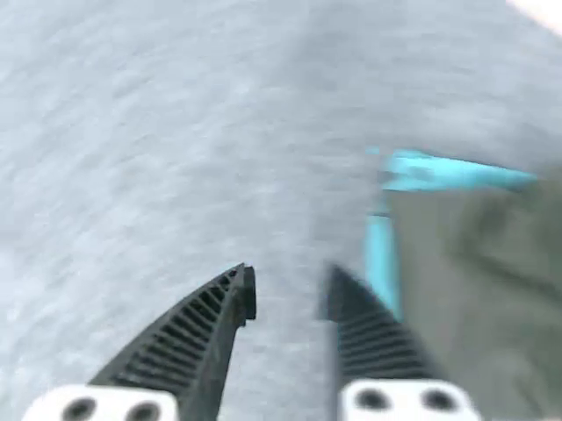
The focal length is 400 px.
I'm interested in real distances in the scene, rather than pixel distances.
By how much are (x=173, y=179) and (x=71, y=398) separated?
24.0 cm

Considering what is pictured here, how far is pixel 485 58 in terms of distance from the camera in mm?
290

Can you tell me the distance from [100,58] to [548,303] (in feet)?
1.194

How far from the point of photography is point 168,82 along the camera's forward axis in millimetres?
306

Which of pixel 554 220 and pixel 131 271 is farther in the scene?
pixel 131 271

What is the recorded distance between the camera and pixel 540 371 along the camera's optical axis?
0.846ft

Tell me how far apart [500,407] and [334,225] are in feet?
0.515

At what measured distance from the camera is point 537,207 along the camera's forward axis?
25.9cm

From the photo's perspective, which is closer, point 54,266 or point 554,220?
point 554,220

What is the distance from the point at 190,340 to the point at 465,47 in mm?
292

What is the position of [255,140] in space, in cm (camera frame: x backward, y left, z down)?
(-30.1, 1.5, -4.9)

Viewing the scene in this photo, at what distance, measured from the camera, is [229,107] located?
0.303 m

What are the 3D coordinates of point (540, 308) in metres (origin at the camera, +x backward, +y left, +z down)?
(-0.259, -0.172, 0.067)

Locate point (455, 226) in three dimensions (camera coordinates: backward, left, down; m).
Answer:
(-0.261, -0.117, 0.014)

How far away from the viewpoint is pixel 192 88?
30.5 centimetres

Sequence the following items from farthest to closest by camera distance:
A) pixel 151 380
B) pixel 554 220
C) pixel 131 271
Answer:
1. pixel 131 271
2. pixel 554 220
3. pixel 151 380

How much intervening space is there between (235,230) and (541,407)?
235 mm

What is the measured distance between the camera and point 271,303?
0.964 ft

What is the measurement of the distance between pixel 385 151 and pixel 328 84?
0.214ft

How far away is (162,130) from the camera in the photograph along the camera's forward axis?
1.002 feet

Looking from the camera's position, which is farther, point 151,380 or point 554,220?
point 554,220

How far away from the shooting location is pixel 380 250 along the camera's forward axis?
27.4cm

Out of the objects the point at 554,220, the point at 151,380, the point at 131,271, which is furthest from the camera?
the point at 131,271
